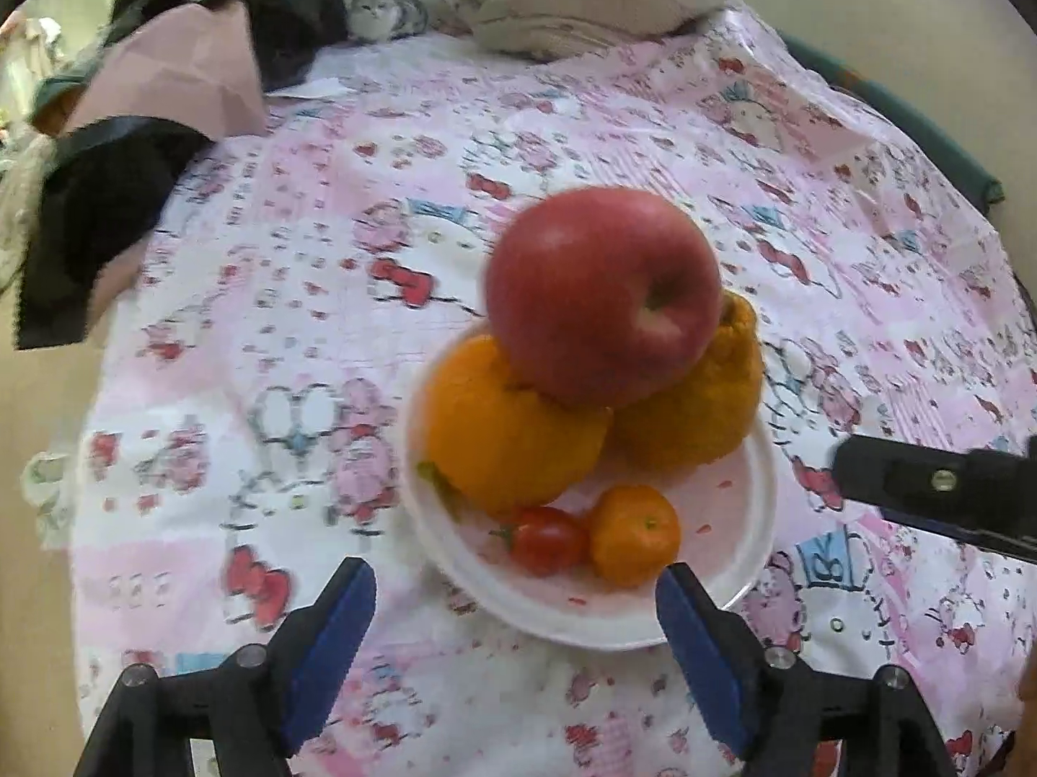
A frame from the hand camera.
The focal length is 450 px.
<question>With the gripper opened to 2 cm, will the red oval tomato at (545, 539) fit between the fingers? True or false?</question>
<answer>False</answer>
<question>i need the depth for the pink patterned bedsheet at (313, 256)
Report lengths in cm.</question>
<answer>27.7 cm from the camera.</answer>
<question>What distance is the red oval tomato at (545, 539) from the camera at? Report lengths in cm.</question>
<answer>Approximately 18.3 cm.</answer>
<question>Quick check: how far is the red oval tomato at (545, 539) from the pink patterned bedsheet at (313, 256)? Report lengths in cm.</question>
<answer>That's roughly 25.6 cm.</answer>
